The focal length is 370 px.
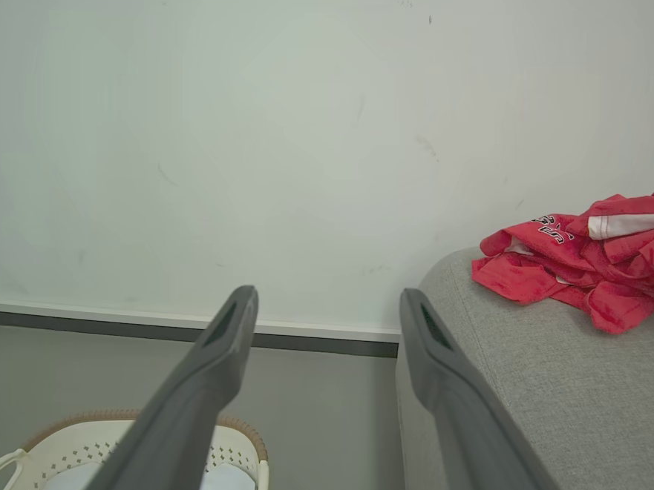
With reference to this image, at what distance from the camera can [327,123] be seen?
0.560 meters

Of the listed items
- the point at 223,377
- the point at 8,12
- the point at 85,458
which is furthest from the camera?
the point at 8,12

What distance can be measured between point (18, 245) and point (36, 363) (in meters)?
0.245

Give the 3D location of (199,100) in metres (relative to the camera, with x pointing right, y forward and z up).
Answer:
(-0.194, 0.561, 0.218)

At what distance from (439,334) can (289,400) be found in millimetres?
632

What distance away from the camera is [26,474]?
0.390m

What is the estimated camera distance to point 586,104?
1.681 feet

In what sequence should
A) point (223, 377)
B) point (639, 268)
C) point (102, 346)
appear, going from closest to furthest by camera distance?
point (223, 377) → point (639, 268) → point (102, 346)

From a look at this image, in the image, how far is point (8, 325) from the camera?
2.651 ft

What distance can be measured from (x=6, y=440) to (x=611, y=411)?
32.54 inches

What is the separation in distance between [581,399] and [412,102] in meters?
0.436

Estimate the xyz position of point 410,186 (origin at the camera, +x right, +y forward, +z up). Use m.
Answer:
(0.133, 0.592, 0.095)

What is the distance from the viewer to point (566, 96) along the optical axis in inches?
20.16

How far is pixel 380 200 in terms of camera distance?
0.607 metres

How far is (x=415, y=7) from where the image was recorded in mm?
485

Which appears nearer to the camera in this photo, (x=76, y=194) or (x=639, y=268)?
(x=639, y=268)

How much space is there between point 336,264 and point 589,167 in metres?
0.435

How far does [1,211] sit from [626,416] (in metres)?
0.960

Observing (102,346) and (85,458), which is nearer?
(85,458)

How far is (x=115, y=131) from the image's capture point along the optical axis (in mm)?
593

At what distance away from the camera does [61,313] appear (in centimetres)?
77.3

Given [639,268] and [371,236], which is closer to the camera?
[639,268]

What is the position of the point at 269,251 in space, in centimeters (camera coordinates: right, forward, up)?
(-10.9, 66.9, -1.3)
